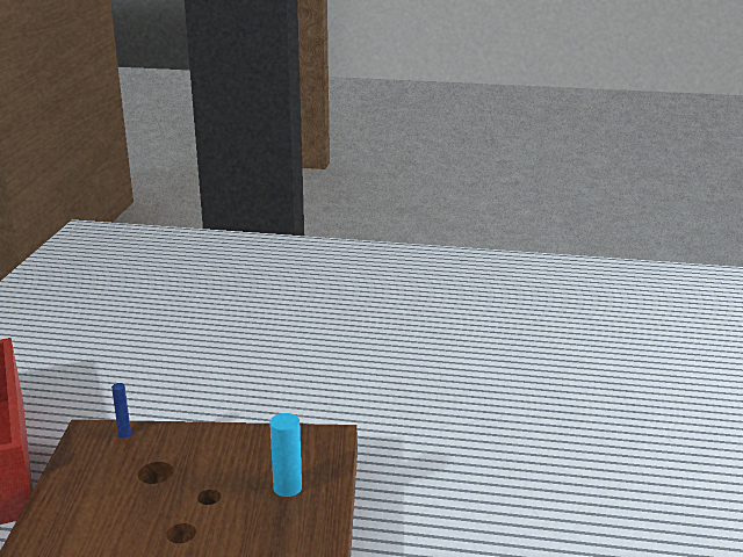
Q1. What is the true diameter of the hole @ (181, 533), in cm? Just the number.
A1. 1.7

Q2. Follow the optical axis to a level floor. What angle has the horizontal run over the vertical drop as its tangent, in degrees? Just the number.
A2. 64

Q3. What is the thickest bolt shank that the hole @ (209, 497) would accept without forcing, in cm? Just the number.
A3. 1.4

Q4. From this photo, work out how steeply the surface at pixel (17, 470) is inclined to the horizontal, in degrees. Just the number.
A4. 90

